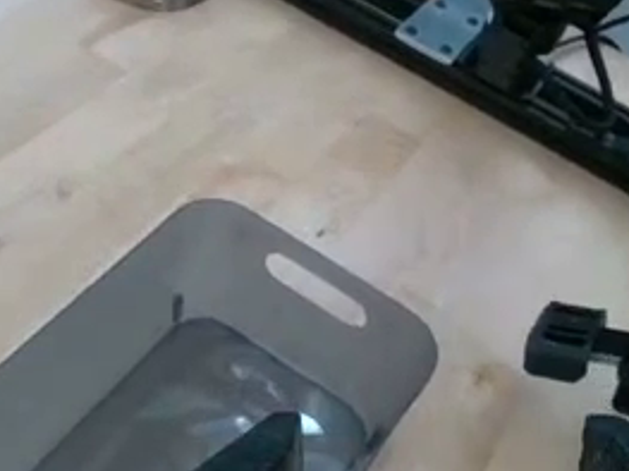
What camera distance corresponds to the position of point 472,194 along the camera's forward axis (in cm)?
53.5

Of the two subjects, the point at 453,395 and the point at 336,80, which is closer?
the point at 453,395

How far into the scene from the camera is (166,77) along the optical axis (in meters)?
0.547

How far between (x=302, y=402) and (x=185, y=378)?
0.201ft

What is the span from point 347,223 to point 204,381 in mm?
148

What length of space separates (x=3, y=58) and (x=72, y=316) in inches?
10.72

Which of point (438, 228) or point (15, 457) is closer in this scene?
point (15, 457)

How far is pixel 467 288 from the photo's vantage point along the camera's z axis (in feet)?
1.565

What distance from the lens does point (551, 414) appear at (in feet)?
1.403

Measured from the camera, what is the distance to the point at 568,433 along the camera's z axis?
1.382 ft

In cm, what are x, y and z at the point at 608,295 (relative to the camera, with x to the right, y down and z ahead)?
(19.5, 4.0, 49.8)

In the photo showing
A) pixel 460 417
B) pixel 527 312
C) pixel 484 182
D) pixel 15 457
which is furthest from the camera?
pixel 484 182

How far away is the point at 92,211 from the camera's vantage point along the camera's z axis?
458 mm

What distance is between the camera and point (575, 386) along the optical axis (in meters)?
0.444

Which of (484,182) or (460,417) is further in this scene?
(484,182)

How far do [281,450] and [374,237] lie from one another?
403 mm

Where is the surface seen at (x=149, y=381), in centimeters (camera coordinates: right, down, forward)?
(-8.3, 7.4, 39.2)

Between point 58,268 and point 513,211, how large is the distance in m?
0.297

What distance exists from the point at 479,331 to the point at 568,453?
8.8cm

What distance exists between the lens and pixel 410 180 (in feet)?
1.743

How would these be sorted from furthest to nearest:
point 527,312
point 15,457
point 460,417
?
point 527,312
point 460,417
point 15,457

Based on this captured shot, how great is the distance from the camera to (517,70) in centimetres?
58.2

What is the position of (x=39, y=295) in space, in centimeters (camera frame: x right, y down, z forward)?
(-14.3, 3.2, 41.4)
